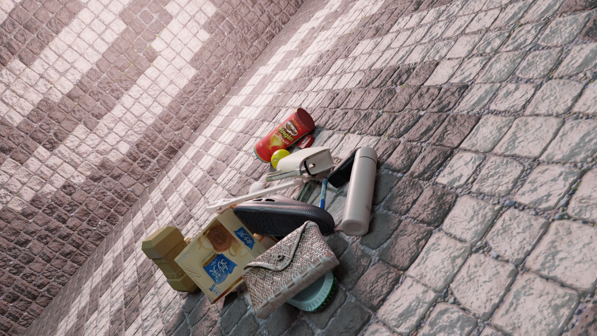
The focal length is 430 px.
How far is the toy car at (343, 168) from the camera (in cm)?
100.4
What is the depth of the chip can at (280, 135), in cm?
142.0
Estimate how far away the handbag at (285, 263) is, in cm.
82.0
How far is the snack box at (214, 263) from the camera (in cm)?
102.2
